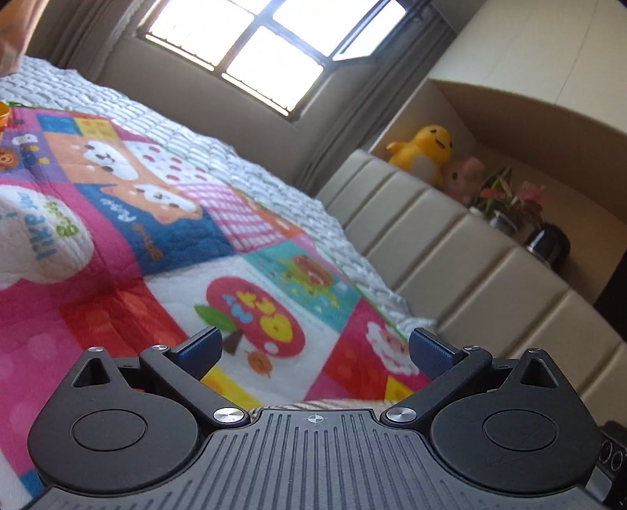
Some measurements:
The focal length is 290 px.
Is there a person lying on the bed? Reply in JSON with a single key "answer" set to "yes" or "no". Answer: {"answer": "no"}
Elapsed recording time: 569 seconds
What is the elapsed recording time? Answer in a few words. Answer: 569 seconds
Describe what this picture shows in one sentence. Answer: A dark two-fingered gripper is in front of a bed with a colourful patchwork-style cover, with a window behind and stuffed toys on a shelf above the headboard.
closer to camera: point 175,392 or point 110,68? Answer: point 175,392
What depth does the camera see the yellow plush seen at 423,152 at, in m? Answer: 1.21
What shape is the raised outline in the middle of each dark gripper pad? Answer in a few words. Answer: Oval
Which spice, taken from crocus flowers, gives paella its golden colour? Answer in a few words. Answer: Saffron
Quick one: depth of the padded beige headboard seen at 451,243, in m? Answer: 0.73
